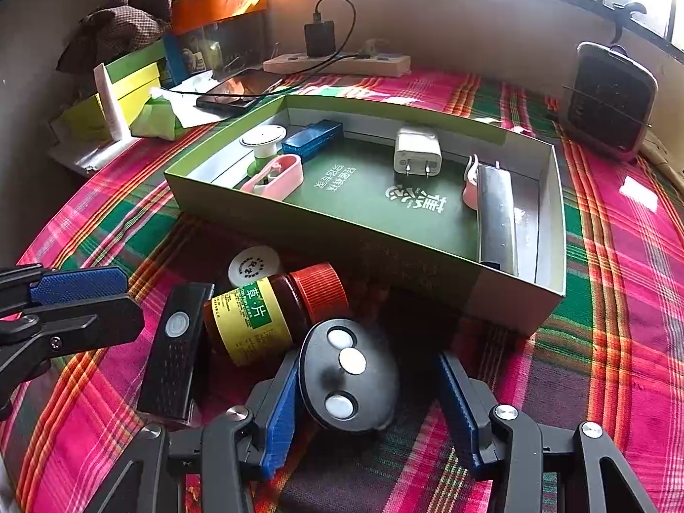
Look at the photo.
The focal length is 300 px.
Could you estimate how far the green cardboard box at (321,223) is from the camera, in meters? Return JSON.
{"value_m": 0.14}
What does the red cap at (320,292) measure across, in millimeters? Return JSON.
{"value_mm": 16}
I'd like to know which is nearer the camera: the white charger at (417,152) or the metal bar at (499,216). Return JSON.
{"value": "metal bar"}
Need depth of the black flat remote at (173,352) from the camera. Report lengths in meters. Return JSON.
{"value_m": 0.10}
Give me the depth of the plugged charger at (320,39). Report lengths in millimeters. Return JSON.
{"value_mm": 392}
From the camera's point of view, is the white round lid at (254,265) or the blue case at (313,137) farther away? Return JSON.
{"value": "blue case"}
